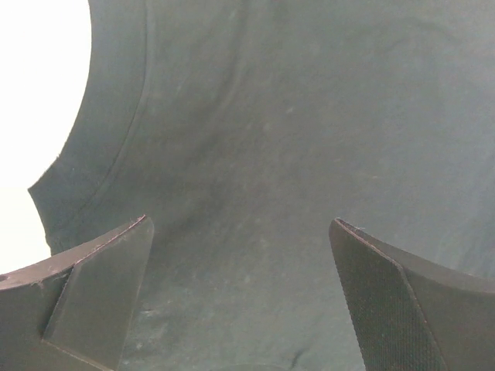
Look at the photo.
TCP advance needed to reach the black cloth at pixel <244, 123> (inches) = 3
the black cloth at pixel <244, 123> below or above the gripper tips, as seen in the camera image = above
